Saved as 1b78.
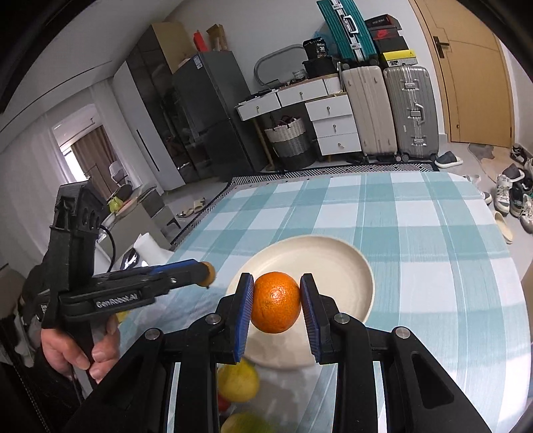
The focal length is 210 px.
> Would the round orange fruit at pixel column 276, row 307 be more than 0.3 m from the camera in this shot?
no
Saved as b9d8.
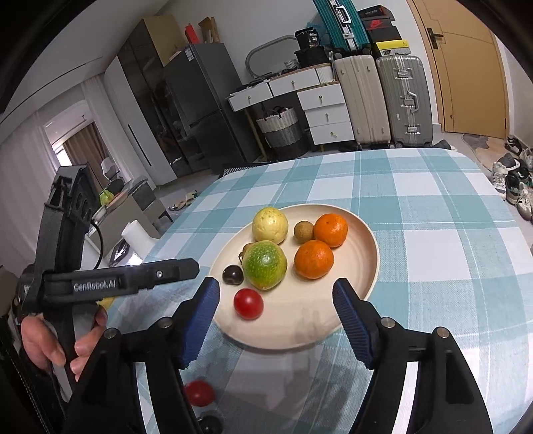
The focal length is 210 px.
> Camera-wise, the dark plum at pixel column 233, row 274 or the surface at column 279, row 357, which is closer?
surface at column 279, row 357
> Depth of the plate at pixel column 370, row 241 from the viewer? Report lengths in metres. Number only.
0.21
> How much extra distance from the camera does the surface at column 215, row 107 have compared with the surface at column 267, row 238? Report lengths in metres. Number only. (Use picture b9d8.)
1.56
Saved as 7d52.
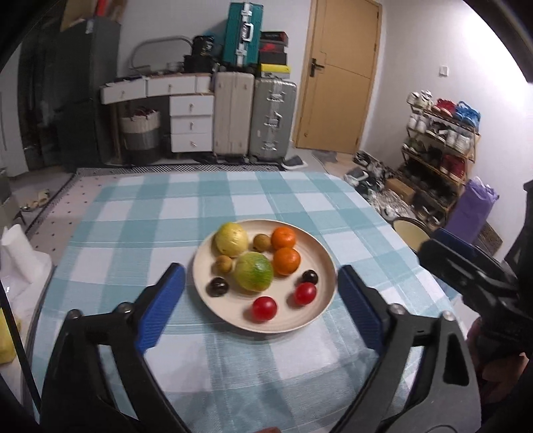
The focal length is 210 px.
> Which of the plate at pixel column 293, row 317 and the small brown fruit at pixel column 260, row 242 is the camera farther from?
small brown fruit
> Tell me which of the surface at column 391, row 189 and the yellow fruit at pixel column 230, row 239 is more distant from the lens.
surface at column 391, row 189
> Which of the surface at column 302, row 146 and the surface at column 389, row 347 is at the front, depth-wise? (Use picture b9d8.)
surface at column 389, row 347
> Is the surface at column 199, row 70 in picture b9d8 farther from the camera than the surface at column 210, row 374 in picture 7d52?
yes
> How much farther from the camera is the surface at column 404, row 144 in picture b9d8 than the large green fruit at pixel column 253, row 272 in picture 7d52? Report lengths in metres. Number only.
1.05
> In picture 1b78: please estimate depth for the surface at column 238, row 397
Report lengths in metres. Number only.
0.15
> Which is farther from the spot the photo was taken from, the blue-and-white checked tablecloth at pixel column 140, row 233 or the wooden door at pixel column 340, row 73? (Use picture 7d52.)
wooden door
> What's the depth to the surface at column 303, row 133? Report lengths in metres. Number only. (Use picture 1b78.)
1.78
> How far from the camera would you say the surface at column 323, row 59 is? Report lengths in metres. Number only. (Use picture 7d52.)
1.94
